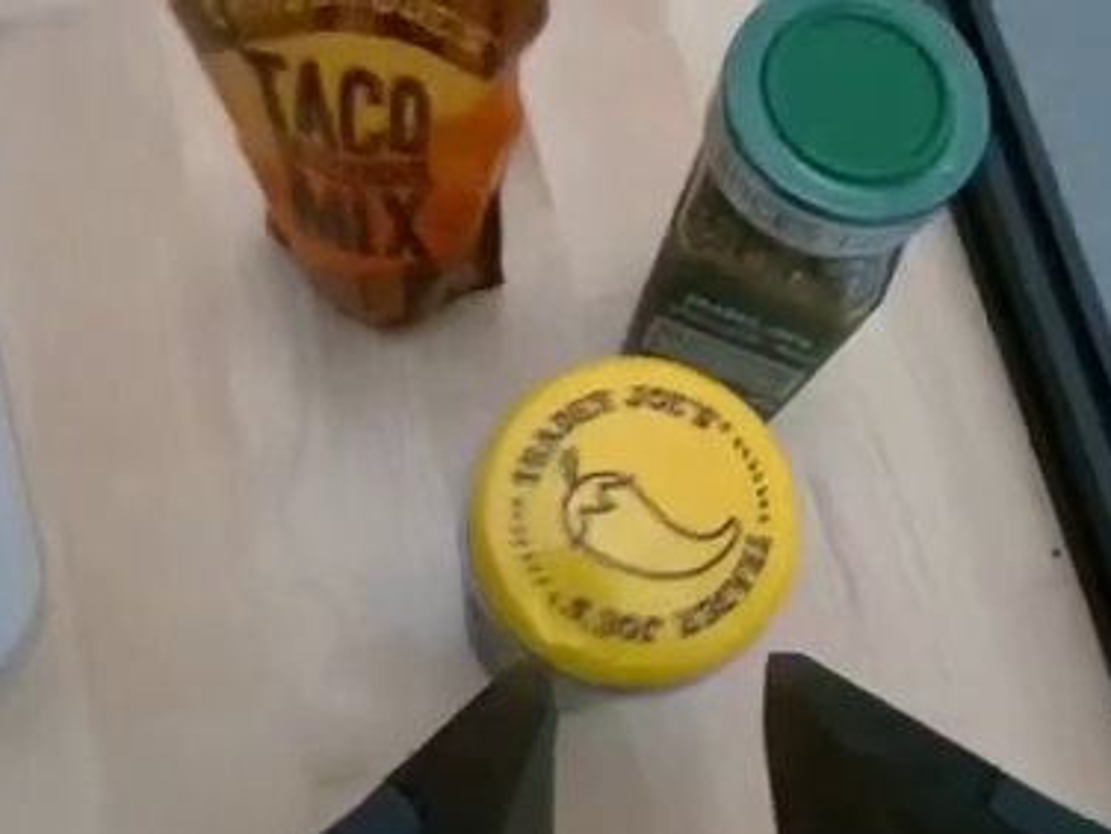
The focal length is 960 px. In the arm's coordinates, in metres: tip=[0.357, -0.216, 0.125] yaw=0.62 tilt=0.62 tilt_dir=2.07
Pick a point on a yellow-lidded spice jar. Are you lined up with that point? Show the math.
Yellow-lidded spice jar: pixel (630, 563)
Spot straight below the gripper: (622, 719)
Error right in the picture ≈ 0.001 m
Error up in the picture ≈ 0.020 m
Picture right, in the arm's axes = (cos(yaw), sin(yaw)) = (cos(0.62), sin(0.62)) = (0.814, 0.581)
Picture up, in the arm's axes = (-sin(yaw), cos(yaw)) = (-0.581, 0.814)
Move = error right · picture right + error up · picture up = 0.001 · (0.814, 0.581) + 0.020 · (-0.581, 0.814) = (-0.011, 0.017) m
New position = tip + move = (0.357, -0.216) + (-0.011, 0.017) = (0.346, -0.199) m
Length of the move = √((-0.011)² + 0.017²) = 0.02025 m
Lined up (within 0.02 m)? 0.02025 ≥ 0.02, so no
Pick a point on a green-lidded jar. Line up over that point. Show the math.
Green-lidded jar: pixel (822, 175)
Spot straight below the gripper: (622, 719)
Error right in the picture ≈ 0.033 m
Error up in the picture ≈ 0.084 m
Picture right, in the arm's axes = (cos(yaw), sin(yaw)) = (cos(0.62), sin(0.62)) = (0.814, 0.581)
Picture up, in the arm's axes = (-sin(yaw), cos(yaw)) = (-0.581, 0.814)
Move = error right · picture right + error up · picture up = 0.033 · (0.814, 0.581) + 0.084 · (-0.581, 0.814) = (-0.022, 0.088) m
New position = tip + move = (0.357, -0.216) + (-0.022, 0.088) = (0.335, -0.128) m
Length of the move = √((-0.022)² + 0.088²) = 0.091 m
Lined up to begin with (within 0.02 m)? 0.091 ≥ 0.02, so no
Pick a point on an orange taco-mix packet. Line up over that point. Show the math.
Orange taco-mix packet: pixel (353, 152)
Spot straight below the gripper: (622, 719)
Error right in the picture ≈ -0.046 m
Error up in the picture ≈ 0.109 m
Picture right, in the arm's axes = (cos(yaw), sin(yaw)) = (cos(0.62), sin(0.62)) = (0.814, 0.581)
Picture up, in the arm's axes = (-sin(yaw), cos(yaw)) = (-0.581, 0.814)
Move = error right · picture right + error up · picture up = -0.046 · (0.814, 0.581) + 0.109 · (-0.581, 0.814) = (-0.101, 0.062) m
New position = tip + move = (0.357, -0.216) + (-0.101, 0.062) = (0.256, -0.154) m
Length of the move = √((-0.101)² + 0.062²) = 0.119 m
Lined up to begin with (within 0.02 m)? 0.119 ≥ 0.02, so no
